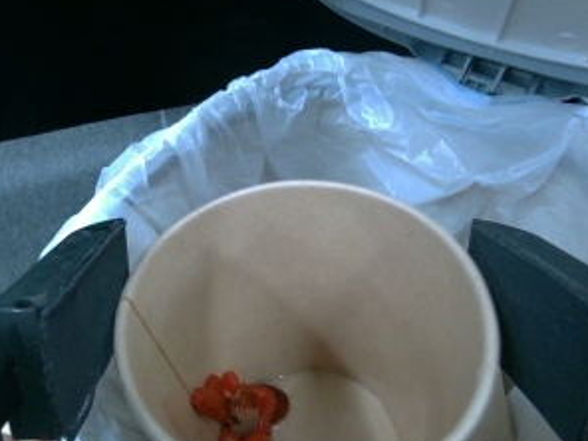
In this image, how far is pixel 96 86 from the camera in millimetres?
1109

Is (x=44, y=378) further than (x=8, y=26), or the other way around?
(x=8, y=26)

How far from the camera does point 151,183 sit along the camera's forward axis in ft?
0.532

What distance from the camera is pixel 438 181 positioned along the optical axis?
0.678 feet

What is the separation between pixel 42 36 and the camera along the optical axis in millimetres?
985

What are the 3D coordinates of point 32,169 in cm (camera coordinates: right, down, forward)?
(-85.2, -16.5, 133.3)

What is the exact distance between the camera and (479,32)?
0.178 metres

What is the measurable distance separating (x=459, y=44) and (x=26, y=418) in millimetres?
194

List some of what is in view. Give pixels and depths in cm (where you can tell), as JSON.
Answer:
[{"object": "lid", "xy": [533, 26], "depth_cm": 16.3}, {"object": "brown paper cup", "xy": [334, 275]}]

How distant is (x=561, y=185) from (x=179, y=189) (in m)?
0.160

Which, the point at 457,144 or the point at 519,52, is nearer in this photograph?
the point at 519,52

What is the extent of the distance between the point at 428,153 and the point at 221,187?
9.7 centimetres

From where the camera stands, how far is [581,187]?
18.4 cm

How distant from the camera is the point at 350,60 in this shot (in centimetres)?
20.9

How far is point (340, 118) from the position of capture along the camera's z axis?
0.714 ft

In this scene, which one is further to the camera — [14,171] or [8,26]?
[14,171]

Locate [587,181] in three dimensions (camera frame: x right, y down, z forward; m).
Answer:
(0.115, -0.015, 0.180)

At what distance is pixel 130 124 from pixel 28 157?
353 millimetres
